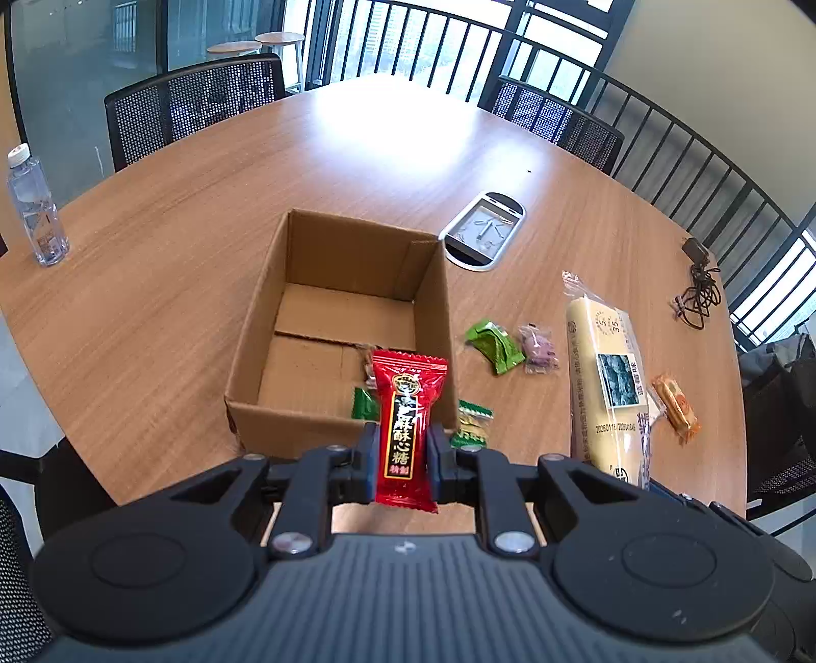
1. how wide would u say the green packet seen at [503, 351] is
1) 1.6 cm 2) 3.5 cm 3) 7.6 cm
2) 3.5 cm
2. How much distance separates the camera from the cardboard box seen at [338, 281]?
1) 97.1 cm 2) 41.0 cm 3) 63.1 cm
2) 41.0 cm
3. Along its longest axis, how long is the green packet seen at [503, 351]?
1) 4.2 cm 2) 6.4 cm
2) 6.4 cm
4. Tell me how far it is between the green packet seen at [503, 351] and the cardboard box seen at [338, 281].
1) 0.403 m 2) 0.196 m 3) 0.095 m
2) 0.196 m
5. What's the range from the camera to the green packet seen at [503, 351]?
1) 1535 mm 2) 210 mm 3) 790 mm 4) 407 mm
4) 407 mm
